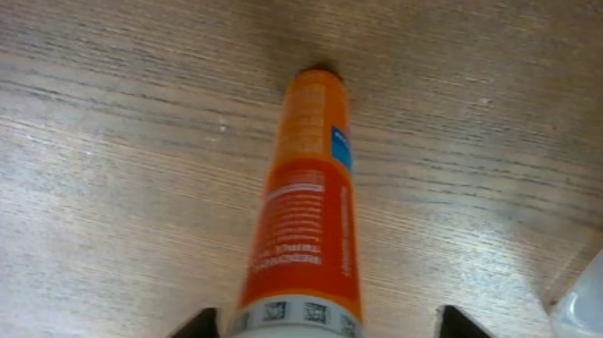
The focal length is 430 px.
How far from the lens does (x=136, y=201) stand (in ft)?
0.776

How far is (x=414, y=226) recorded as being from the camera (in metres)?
0.221

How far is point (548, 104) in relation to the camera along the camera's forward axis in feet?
0.586

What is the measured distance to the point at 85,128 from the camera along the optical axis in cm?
21.7

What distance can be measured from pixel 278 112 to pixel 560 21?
0.122 m

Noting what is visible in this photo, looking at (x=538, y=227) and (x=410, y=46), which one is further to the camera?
(x=538, y=227)

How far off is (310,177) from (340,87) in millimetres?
79

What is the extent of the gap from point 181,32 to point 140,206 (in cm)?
10.0

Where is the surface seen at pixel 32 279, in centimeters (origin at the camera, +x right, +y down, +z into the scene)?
(-16.9, 7.0, 28.1)

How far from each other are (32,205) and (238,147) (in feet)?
0.419

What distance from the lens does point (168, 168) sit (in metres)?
0.223

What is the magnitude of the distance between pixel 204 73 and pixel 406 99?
0.296 ft

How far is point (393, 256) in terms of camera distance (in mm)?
234

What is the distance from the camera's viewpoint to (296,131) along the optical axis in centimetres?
13.8

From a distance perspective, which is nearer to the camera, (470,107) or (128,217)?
(470,107)

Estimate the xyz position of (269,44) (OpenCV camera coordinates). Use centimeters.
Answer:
(-1.3, -5.3, 18.4)

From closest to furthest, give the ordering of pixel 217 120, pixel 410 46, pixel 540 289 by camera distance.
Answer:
pixel 410 46
pixel 217 120
pixel 540 289

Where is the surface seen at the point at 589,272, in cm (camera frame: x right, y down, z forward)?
(15.7, 5.7, 22.1)

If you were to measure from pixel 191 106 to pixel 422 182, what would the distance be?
11.6 cm

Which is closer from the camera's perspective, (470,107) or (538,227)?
(470,107)

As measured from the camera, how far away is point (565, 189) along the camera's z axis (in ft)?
0.650

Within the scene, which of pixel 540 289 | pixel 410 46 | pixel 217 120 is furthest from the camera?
pixel 540 289

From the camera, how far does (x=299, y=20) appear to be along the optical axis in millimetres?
176
